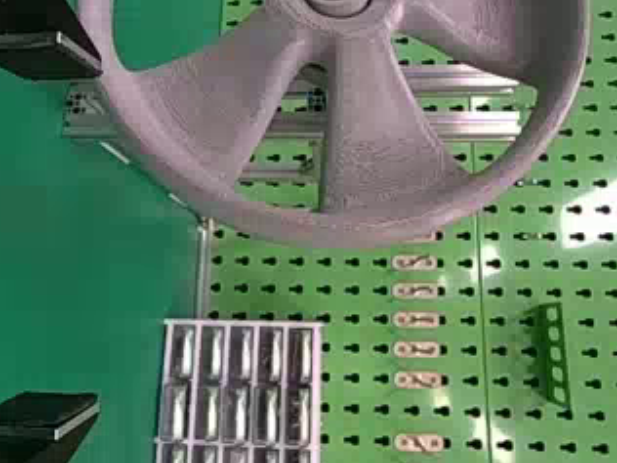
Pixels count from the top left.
Question: How far into the scene is the metal stand at column 485, row 124, counting from the camera? [millimeters] Roughly is fine. Return JSON.
Answer: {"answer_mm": 354}

Question: ok so the spot at pixel column 190, row 90 and the spot at pixel column 438, row 63, which one is further away from the camera in this shot
Return JSON.
Answer: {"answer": "spot at pixel column 438, row 63"}

Question: Now determine: the spot at pixel column 256, row 422 or the spot at pixel column 330, row 387, which is farther from the camera? Return JSON.
Answer: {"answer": "spot at pixel column 330, row 387"}

